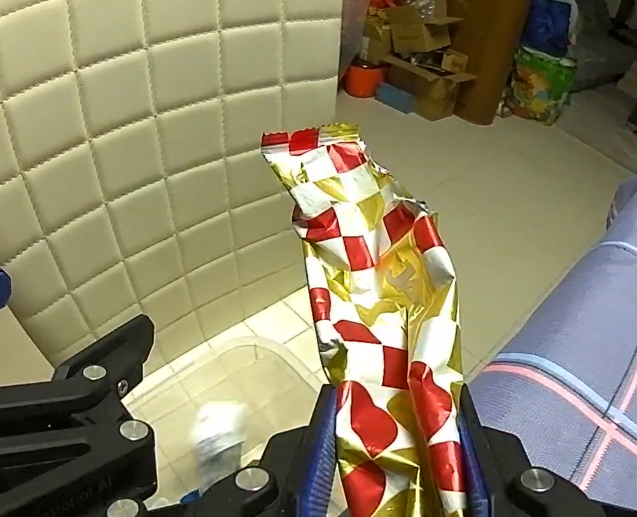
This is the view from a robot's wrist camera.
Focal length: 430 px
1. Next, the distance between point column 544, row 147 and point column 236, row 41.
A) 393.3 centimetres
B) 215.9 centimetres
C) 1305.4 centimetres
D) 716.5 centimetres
B
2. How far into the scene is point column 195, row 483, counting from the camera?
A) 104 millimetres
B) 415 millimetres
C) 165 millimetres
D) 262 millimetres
B
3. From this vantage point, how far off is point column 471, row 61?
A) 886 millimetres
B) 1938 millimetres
B
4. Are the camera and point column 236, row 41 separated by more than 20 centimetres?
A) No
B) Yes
B
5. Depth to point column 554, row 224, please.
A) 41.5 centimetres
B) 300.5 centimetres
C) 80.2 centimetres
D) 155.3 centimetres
D
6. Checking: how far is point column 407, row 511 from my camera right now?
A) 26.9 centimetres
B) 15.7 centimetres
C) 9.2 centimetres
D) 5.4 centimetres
C
